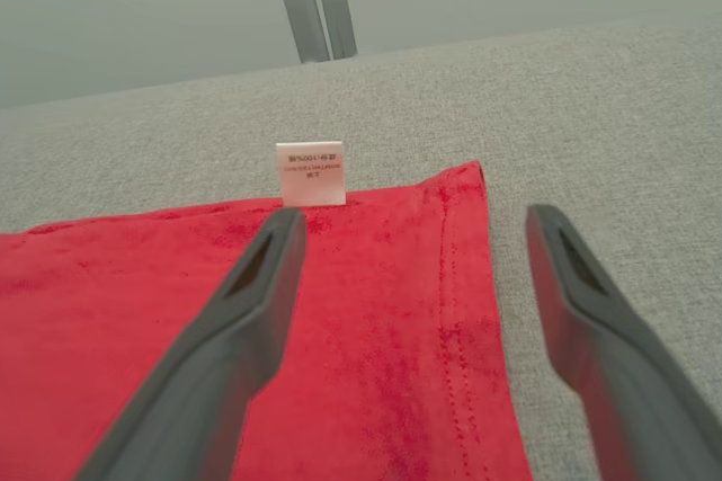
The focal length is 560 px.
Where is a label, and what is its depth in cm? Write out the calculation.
Position in the image: (308, 161)
Edge pixels: (279, 175), (343, 172)
Span in the image = sqrt((343 - 279)**2 + (175 - 172)**2) = 64 px
Real span ~ 2.6 cm
Depth = focal length * real span / span in the image = 560 * 2.6 / 64 = 22.8 cm
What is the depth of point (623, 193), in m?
0.23
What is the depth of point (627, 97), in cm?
29.7
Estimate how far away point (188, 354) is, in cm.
7.5
